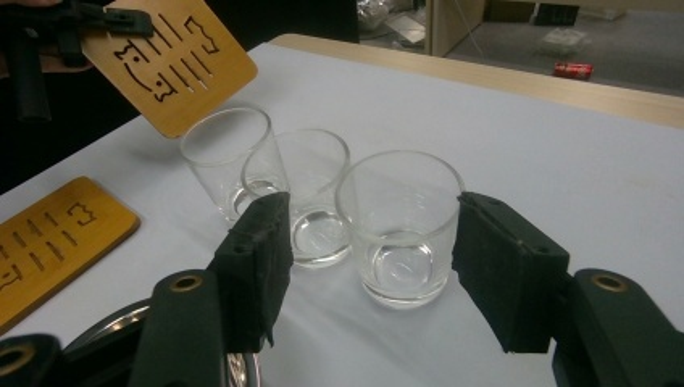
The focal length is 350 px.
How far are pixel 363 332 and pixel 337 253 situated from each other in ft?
0.196

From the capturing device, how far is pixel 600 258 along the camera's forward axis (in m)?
0.242

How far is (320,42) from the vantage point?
626 mm

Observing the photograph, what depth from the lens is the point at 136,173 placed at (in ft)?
1.311

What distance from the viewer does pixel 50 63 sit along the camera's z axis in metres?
0.342

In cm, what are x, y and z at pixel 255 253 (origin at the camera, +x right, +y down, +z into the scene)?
(-1.7, 1.2, 7.1)

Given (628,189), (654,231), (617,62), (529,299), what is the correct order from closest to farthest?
(529,299) → (654,231) → (628,189) → (617,62)

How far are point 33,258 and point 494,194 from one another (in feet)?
1.366

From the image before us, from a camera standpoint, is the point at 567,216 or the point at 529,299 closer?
the point at 529,299

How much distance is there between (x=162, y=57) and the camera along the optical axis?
1.225ft

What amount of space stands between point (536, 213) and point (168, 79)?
0.381 metres

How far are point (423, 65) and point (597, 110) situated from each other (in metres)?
0.228

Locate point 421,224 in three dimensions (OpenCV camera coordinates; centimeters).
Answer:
(5.6, 2.2, 24.8)

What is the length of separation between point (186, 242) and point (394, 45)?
1936mm

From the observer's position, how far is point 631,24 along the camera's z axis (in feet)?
5.898

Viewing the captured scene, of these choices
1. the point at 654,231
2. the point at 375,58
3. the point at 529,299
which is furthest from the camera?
the point at 375,58

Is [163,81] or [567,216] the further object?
[163,81]

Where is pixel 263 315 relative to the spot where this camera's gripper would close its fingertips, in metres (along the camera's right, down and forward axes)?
(-0.025, 0.019, -0.039)

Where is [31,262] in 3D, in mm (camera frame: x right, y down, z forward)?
(-283, 62, 317)

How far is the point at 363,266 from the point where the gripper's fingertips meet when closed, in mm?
111

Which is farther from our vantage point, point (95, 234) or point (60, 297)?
point (95, 234)

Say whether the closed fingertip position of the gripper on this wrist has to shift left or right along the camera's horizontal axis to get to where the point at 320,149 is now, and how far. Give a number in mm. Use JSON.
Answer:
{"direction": "left", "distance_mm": 25}

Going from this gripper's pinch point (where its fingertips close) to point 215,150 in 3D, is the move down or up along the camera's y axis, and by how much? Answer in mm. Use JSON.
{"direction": "up", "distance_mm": 44}

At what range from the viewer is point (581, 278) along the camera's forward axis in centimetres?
6.7

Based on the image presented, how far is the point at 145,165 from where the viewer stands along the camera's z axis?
1.334 ft

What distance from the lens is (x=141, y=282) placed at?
29.0cm

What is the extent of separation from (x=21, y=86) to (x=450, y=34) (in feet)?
6.266
